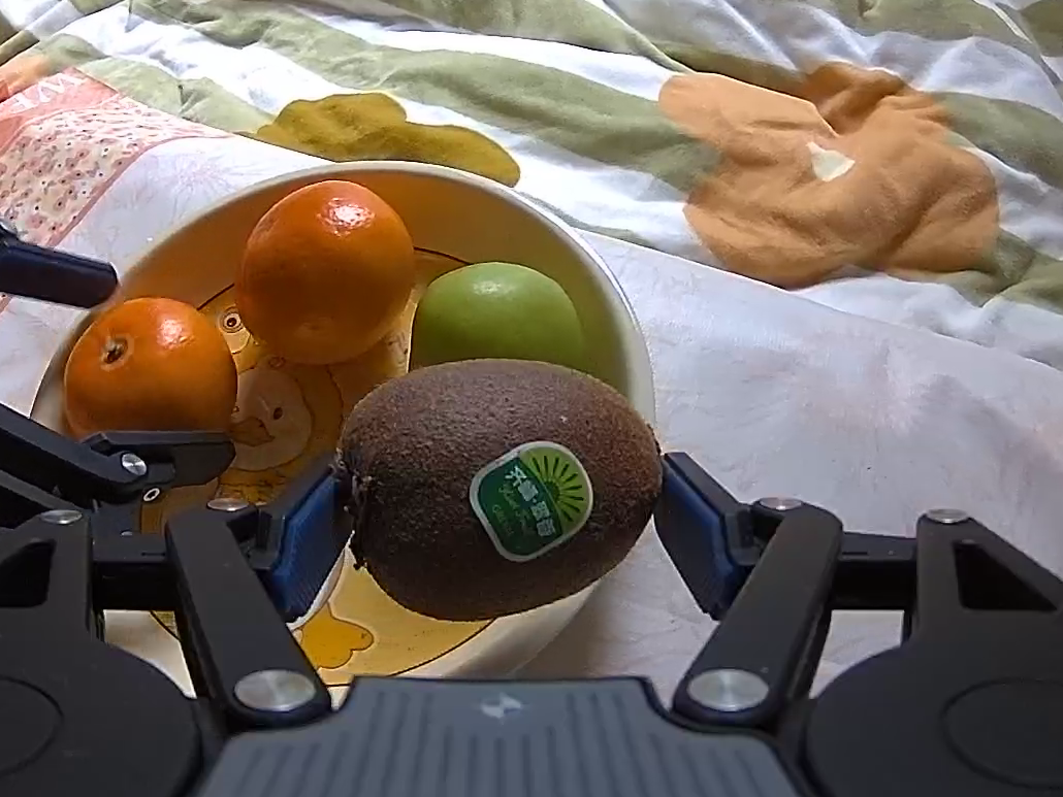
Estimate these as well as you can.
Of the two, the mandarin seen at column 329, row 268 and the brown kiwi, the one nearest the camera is the brown kiwi.
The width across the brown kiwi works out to 5.0 cm.
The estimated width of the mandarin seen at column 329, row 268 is 5.4 cm.
